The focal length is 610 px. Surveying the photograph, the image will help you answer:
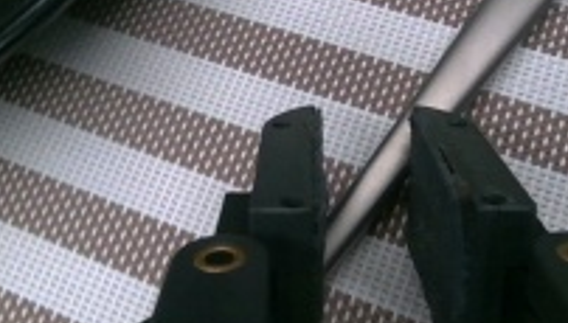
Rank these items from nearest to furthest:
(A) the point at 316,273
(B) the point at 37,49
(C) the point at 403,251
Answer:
(A) the point at 316,273, (C) the point at 403,251, (B) the point at 37,49

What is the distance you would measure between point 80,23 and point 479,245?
10.1 centimetres

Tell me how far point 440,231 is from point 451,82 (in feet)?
0.124

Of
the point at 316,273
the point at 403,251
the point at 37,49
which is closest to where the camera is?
the point at 316,273

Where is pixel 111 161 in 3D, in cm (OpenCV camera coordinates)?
(-3.4, 0.0, 12.4)

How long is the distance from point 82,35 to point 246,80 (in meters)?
0.039

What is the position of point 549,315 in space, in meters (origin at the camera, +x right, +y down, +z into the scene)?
(0.028, 0.016, 0.063)

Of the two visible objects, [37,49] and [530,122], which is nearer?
[530,122]

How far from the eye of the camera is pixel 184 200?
12.0 centimetres

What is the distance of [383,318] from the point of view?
0.356ft

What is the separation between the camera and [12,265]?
0.122m

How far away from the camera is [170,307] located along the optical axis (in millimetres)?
62

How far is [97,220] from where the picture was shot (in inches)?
4.79

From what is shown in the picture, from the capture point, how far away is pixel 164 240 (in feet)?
0.389

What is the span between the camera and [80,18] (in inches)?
5.30

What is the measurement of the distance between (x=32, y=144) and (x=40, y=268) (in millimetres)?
26

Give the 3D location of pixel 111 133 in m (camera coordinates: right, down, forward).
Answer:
(-0.035, -0.006, 0.126)

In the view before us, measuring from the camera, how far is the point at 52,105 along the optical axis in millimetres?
130

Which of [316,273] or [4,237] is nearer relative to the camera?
[316,273]

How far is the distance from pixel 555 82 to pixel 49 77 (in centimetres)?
10.4

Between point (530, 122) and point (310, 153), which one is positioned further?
point (530, 122)

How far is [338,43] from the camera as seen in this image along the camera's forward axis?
0.405 feet

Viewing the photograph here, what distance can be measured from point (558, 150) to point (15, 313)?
106 millimetres
